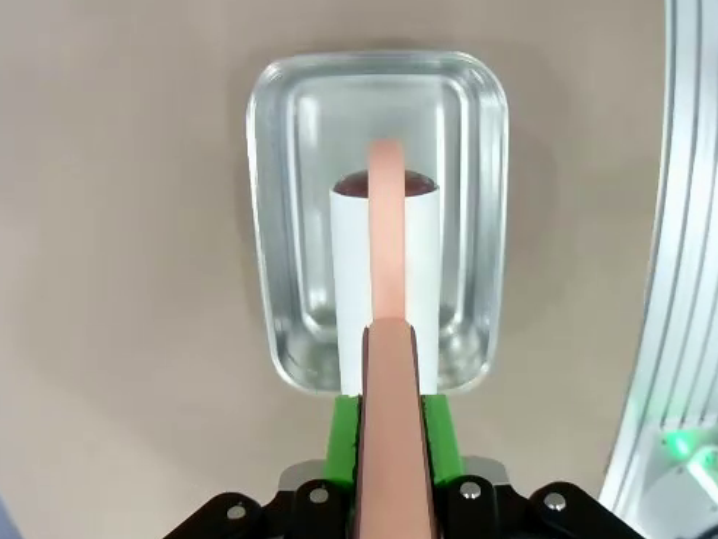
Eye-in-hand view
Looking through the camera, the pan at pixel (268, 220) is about 27.7cm away.
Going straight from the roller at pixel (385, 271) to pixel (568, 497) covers 9.3cm.
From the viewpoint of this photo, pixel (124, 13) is 28.4cm away.
